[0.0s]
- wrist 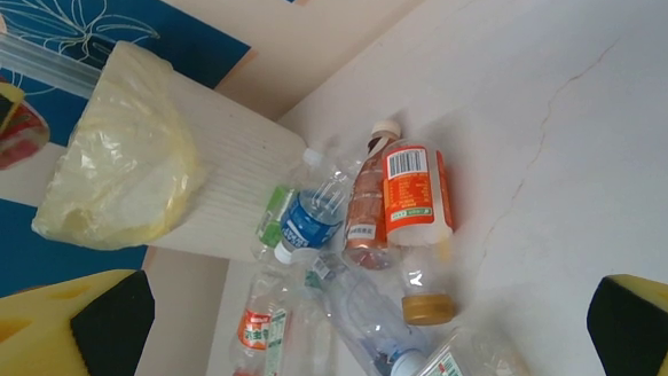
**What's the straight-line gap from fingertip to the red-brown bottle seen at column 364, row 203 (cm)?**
about 34.4 centimetres

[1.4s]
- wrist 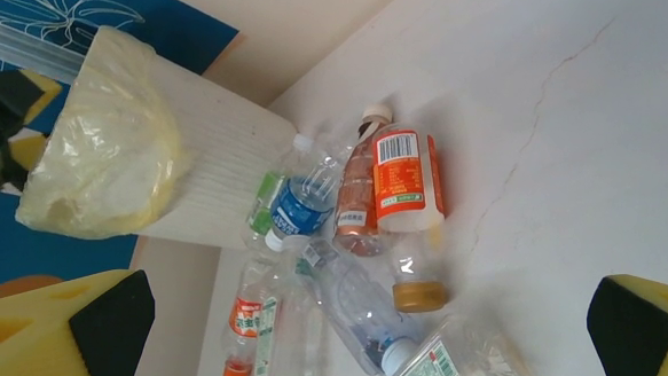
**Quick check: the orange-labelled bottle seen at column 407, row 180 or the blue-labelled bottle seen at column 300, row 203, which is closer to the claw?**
the orange-labelled bottle

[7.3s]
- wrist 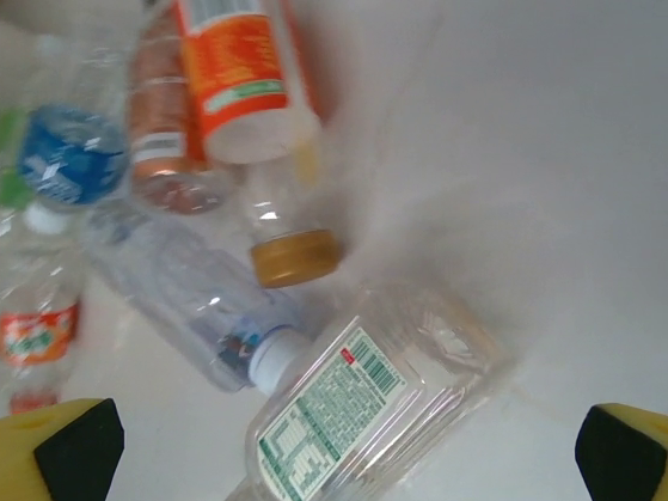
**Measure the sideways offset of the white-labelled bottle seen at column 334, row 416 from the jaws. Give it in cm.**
left: 0.5 centimetres

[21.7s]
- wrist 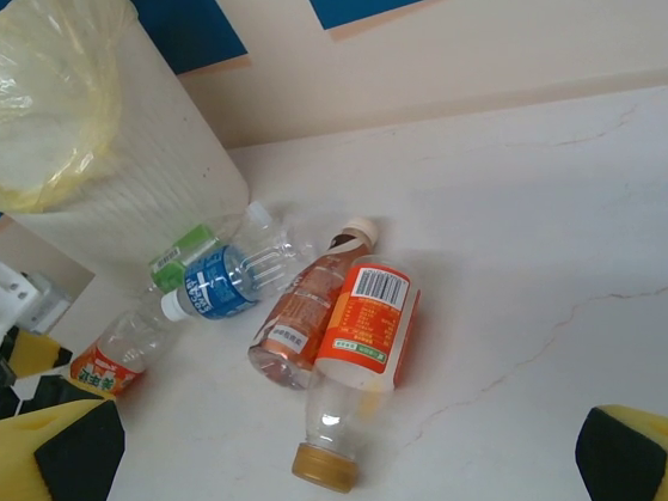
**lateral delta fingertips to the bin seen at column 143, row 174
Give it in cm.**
left: 20.6 centimetres

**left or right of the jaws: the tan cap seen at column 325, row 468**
left

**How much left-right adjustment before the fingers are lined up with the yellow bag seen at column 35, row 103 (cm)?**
left: 25.6 centimetres

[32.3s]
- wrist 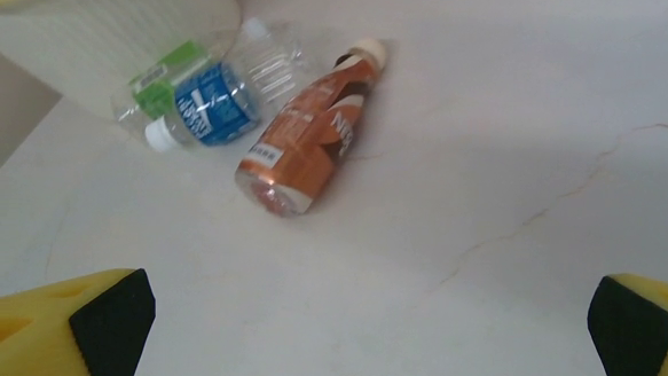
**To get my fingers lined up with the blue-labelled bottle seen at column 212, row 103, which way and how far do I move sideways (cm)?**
left: 12.8 centimetres

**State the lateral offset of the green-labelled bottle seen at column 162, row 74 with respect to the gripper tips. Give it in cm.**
left: 19.1 centimetres

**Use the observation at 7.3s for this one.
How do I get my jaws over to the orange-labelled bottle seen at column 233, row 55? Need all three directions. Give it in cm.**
left: 5.2 centimetres, up: 5.9 centimetres and forward: 15.7 centimetres

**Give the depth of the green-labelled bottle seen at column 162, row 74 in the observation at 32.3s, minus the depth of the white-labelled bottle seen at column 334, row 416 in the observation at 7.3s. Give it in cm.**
24.8 centimetres

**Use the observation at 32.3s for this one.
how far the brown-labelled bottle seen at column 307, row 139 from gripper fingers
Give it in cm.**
about 21.1 centimetres

